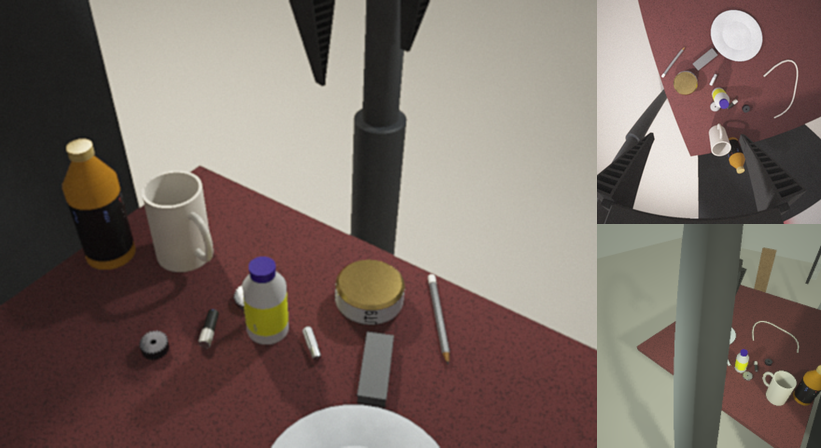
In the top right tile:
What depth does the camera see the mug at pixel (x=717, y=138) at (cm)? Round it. ~46 centimetres
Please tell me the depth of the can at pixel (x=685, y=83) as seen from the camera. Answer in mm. ~408 millimetres
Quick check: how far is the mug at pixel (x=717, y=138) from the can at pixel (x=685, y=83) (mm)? ~236 millimetres
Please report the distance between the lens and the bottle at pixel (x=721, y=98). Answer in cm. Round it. ~39 centimetres
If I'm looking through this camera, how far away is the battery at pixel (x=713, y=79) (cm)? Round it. ~44 centimetres
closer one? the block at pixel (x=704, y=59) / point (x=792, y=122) the block at pixel (x=704, y=59)
